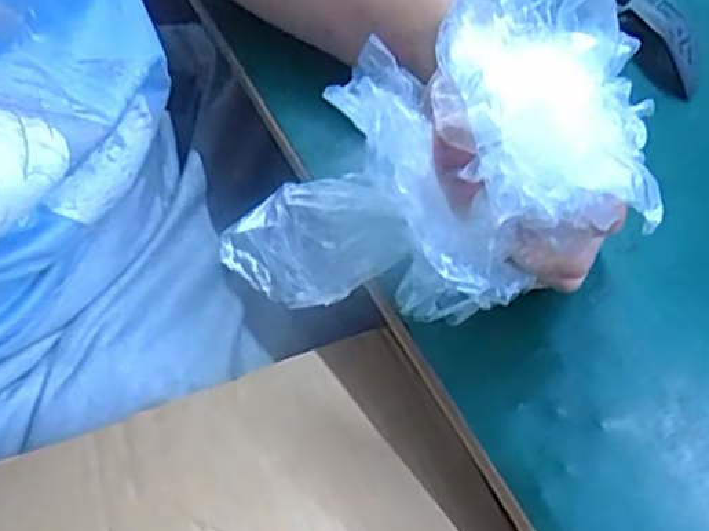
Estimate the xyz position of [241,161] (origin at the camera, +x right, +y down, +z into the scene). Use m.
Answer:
(-0.076, -0.071, 0.556)

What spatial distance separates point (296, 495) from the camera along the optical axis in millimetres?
378

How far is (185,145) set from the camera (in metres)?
0.556

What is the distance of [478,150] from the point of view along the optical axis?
290 millimetres

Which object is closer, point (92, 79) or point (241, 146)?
point (92, 79)

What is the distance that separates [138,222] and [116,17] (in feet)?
0.386

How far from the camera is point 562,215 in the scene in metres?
0.286

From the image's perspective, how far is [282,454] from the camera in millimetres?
396

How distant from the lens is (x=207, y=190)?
0.532 metres

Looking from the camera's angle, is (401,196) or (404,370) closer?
(401,196)

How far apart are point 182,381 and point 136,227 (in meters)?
0.095

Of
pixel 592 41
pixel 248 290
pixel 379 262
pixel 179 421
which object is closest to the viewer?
pixel 592 41

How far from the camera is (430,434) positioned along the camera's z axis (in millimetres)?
398

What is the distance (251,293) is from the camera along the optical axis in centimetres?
51.5

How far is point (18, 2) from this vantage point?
356 millimetres

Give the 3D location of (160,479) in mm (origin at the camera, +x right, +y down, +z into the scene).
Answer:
(-91, 101, 397)

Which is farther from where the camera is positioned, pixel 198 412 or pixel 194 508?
pixel 198 412

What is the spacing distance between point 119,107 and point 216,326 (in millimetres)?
156

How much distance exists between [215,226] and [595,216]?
299mm

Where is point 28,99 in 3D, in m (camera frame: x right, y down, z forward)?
(-0.144, -0.074, 0.367)

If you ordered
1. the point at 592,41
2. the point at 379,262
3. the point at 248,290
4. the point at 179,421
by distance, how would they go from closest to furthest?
the point at 592,41
the point at 379,262
the point at 179,421
the point at 248,290

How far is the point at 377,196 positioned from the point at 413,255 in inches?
1.27

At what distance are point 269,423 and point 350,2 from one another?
217mm
